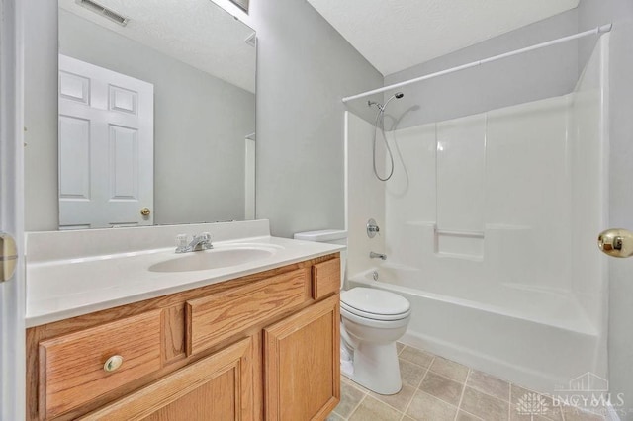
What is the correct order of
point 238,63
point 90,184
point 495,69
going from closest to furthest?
1. point 90,184
2. point 238,63
3. point 495,69

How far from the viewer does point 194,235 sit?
1.09m

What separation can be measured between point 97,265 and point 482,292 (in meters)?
2.38

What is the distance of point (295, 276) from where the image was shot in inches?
34.7

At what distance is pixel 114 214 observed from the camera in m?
0.92

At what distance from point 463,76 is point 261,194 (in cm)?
202

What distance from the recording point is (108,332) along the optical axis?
0.48m

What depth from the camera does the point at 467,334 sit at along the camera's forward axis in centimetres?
157

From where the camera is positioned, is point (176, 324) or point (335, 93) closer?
point (176, 324)

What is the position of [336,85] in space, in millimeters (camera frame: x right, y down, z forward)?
(156, -965, 1923)

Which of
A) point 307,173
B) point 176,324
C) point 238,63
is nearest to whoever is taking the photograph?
point 176,324

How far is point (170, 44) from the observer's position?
1.08m

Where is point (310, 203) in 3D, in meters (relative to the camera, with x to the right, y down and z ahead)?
(-0.04, -0.05, 1.70)

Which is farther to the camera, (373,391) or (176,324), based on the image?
(373,391)

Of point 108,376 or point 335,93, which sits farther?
point 335,93

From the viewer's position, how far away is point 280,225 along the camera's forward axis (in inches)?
59.0

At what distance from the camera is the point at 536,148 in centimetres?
184

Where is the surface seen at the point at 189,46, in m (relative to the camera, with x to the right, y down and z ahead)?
(-0.58, -0.75, 1.14)

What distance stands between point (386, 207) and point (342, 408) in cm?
173

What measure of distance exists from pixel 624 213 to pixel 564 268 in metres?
1.02

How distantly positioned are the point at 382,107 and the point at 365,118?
1.09ft

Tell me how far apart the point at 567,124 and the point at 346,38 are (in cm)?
171

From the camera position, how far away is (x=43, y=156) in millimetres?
789
